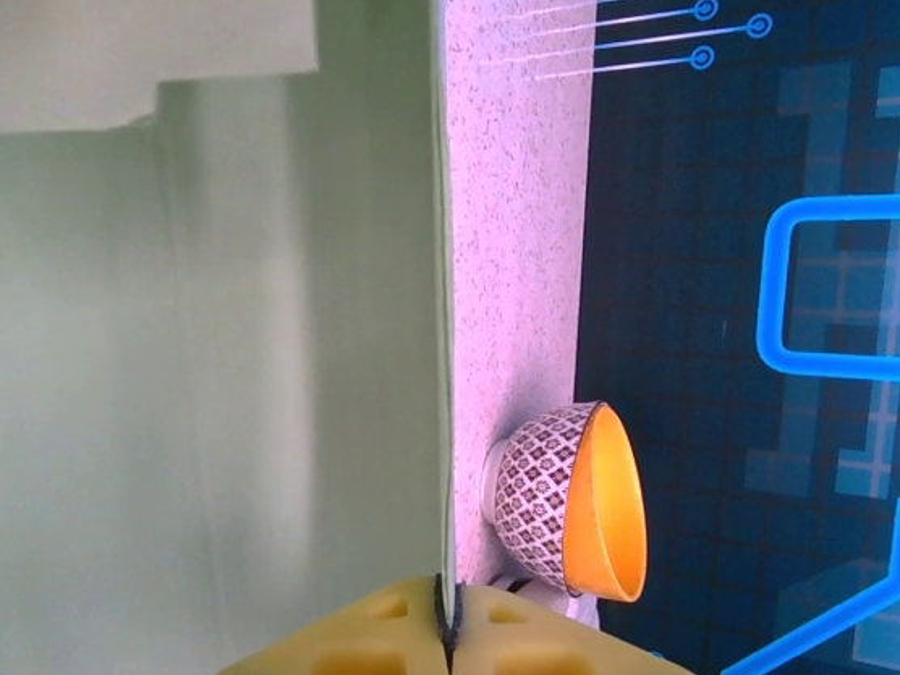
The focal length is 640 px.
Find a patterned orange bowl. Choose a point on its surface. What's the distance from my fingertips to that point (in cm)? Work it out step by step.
Where the fingertips would meet: pixel (452, 614), depth ~ 9.3 cm
Patterned orange bowl: pixel (564, 509), depth ~ 32.5 cm
Forward = object depth - fingertip depth = 32.5 - 9.3 = 23.2 cm
Right of the fingertips ~ 6.1 cm
Down from the fingertips ~ 3.2 cm
Straight-line distance = sqrt(forward**2 + right**2 + down**2) = sqrt(23.2**2 + 6.1**2 + 3.2**2) = 24.2 cm
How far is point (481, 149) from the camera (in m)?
0.338
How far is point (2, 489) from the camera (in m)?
0.125
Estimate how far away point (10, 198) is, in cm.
11.5
